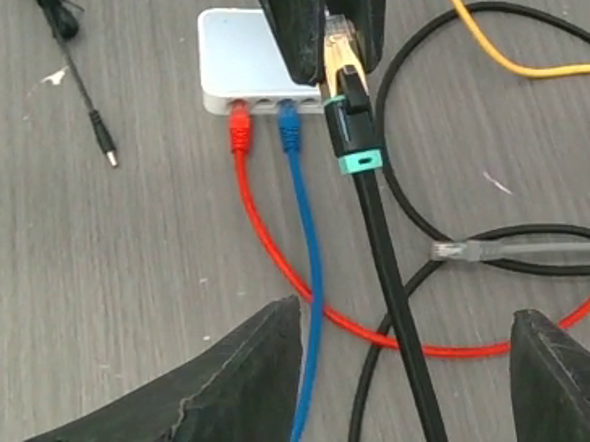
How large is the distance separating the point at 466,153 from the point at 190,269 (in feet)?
0.654

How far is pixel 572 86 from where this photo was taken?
0.506m

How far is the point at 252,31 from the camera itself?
1.560 feet

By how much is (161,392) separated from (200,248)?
336 millimetres

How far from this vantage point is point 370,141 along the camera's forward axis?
0.657ft

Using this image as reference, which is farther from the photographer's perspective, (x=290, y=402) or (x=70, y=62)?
(x=70, y=62)

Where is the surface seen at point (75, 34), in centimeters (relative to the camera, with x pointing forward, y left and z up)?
(48.7, 14.0, 12.1)

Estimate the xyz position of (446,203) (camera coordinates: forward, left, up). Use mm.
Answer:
(457, -101, 12)

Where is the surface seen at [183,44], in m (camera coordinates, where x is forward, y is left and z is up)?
(0.495, 0.073, 0.119)

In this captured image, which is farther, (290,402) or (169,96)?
(169,96)

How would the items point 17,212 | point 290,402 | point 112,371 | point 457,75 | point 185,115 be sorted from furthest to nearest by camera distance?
point 457,75 → point 185,115 → point 17,212 → point 112,371 → point 290,402

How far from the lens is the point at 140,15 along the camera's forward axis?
19.76 inches

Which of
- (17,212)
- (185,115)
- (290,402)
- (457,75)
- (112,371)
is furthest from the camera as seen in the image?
(457,75)

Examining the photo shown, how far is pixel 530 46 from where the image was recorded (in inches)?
20.47

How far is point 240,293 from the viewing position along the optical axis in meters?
0.421

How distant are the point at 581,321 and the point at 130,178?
0.969 feet

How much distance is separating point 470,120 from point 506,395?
19.5 centimetres

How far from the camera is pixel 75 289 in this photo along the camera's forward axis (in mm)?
417

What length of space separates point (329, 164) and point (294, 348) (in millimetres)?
325

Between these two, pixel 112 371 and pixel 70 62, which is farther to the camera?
pixel 70 62

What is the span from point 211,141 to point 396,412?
0.206 metres

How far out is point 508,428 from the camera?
395 millimetres

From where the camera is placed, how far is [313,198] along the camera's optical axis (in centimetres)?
45.2
